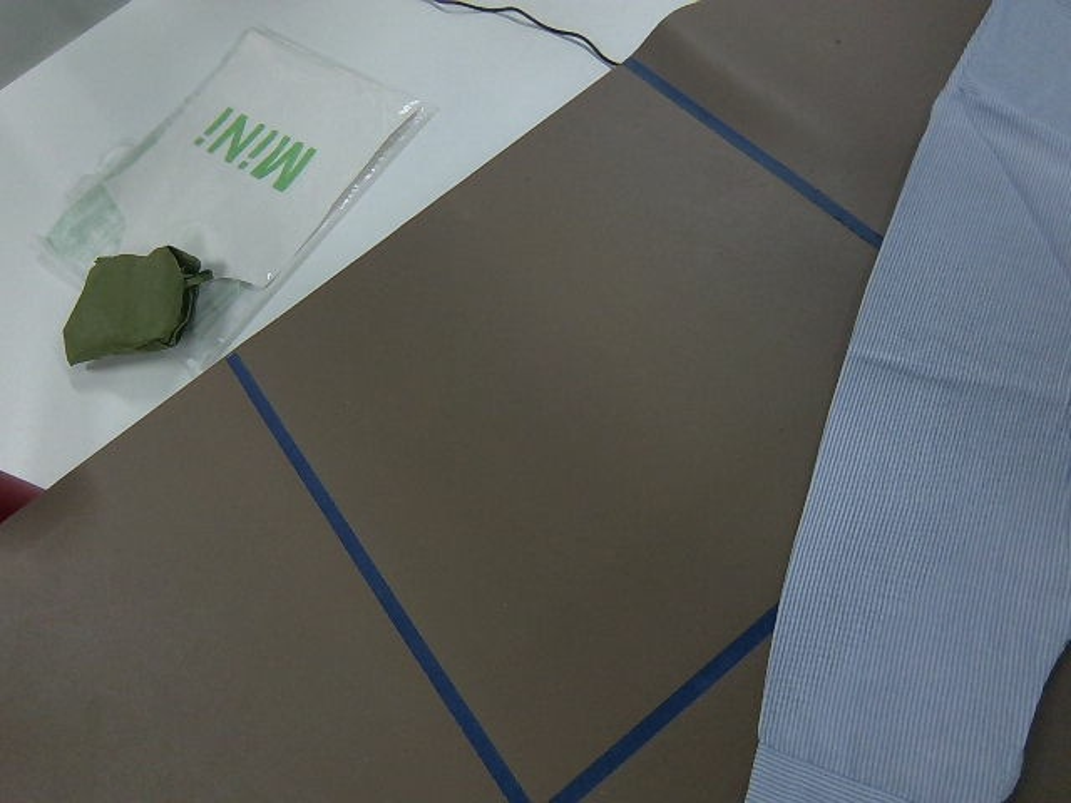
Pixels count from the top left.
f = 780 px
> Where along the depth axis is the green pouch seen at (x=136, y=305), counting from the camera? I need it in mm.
The camera is separated from the green pouch seen at (x=136, y=305) by 728 millimeters.
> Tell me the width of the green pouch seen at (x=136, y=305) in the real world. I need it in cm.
The green pouch seen at (x=136, y=305) is approximately 12.6 centimeters in width.
